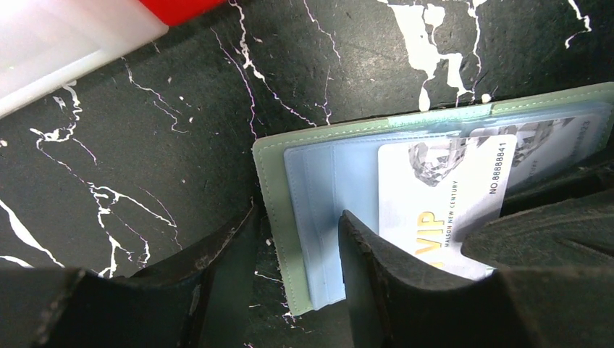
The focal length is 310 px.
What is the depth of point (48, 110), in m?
0.12
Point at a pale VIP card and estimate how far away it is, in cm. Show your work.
Pixel: (444, 175)
Endpoints: (379, 207), (500, 207)
Apparent size = 500 - 379 = 121 px
Actual size: about 5.6 cm
Distance = focal length * actual size / apparent size = 310 * 5.6 / 121 = 14.3 cm
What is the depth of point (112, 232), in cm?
15.1
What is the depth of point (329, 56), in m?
0.12
